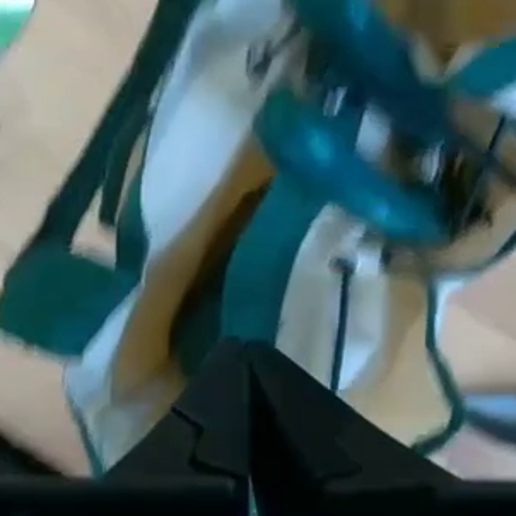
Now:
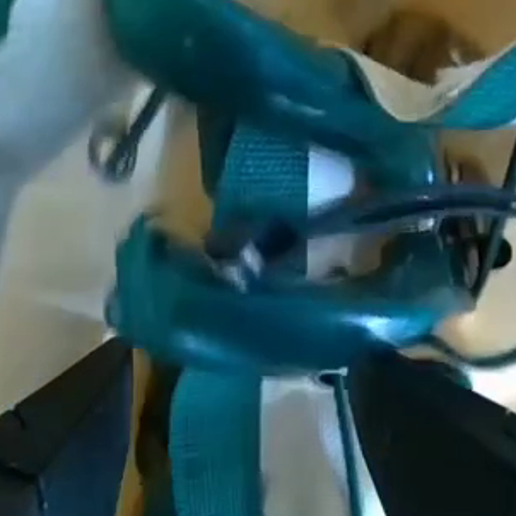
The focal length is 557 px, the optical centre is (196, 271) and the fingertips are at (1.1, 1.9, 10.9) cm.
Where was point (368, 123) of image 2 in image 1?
[405, 82]
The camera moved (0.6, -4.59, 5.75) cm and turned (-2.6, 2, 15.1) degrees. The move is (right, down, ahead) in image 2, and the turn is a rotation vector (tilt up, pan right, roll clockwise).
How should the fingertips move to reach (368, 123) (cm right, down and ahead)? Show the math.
Match in image 1: (405, 82)
Lens distortion: small
Corrected for the turn = (405, 82) rotated by (2.6, -2, -15.1) degrees = (327, 10)
Shift in y = 10 - 123 = -113 px
Pixels from centre = 10 - 271 = -261 px
Depth = (focal length × move down - pixels from centre × move ahead) / shift = (557 × (-4.59) - (-261) × 5.75) / (-113) = (-2556.63 - (-1500.75)) / (-113) = -1055.88 / (-113) = 9.3 cm
Right of the camera = (x - centre x) × depth / focal length = (368 - 196) × 9.3 / 557 = 2.9 cm
Down from the camera = (y - centre y) × depth / focal length = (123 - 271) × 9.3 / 557 = -2.5 cm
Offset = (right, down, depth) - fingertips = (2.9, -2.5, 9.3) - (1.1, 1.9, 10.9) = (1.8, -4.4, -1.6) cm
Between the fingers? no
